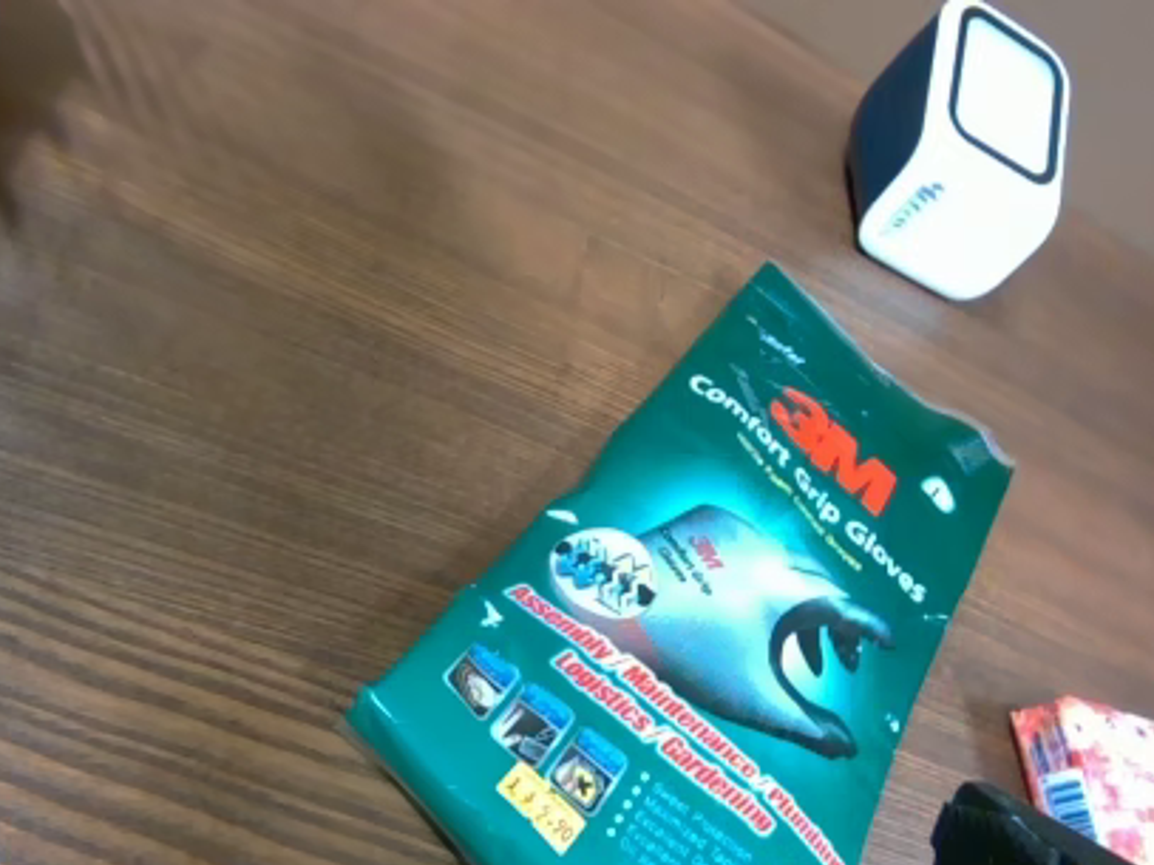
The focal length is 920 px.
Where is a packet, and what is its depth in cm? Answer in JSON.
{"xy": [630, 724], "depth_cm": 23.4}
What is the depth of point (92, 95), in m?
0.304
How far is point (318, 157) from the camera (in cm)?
33.6
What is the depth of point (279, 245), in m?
0.306
